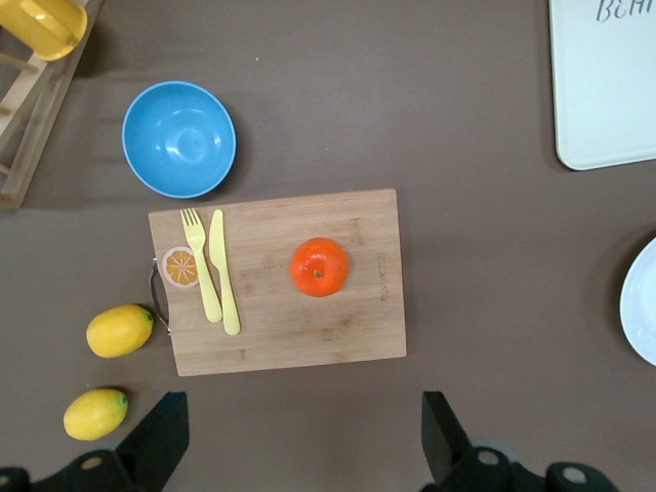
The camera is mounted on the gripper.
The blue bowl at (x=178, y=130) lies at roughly 51 cm from the camera.
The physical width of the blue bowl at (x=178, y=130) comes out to 13 cm.
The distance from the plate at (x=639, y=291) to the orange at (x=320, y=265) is 45 cm.
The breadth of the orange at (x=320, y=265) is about 7 cm.
